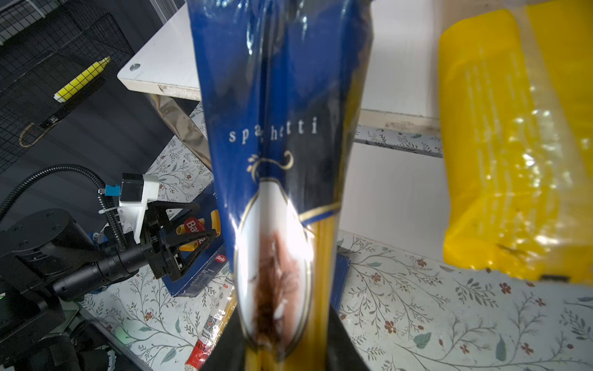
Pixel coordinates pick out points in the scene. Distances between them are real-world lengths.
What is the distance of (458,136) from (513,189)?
3.5 cm

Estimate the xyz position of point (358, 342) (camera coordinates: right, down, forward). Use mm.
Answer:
(128, 264, 362)

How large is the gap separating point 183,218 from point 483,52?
0.469 m

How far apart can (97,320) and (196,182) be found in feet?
1.177

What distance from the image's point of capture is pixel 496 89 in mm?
109

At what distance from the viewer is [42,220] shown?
9.79 inches

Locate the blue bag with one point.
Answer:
[282, 128]

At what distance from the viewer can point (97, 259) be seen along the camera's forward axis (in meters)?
0.285

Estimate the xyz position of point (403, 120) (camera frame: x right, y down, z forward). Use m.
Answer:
(0.084, -0.040, 0.147)

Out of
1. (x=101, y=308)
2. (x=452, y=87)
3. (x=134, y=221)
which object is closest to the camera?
(x=452, y=87)

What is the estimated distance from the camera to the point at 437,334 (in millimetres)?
347

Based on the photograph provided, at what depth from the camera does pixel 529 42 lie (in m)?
0.115

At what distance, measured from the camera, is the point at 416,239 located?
36.1 cm

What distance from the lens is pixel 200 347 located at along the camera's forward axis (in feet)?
1.244

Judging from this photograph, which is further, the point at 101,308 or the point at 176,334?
the point at 101,308

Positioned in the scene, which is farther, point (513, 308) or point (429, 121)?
point (513, 308)

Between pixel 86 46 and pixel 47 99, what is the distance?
0.435 feet

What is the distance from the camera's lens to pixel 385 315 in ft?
1.222
